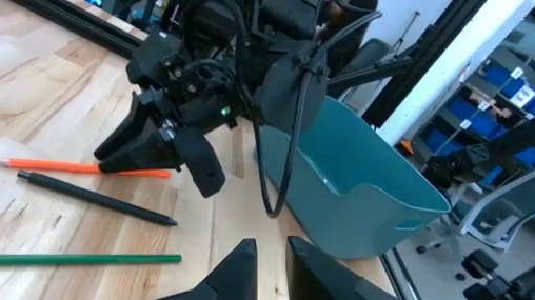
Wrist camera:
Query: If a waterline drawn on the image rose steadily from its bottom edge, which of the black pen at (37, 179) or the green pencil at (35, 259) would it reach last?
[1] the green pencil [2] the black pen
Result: [2] the black pen
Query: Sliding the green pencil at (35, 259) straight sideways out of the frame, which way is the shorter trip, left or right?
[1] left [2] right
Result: [1] left
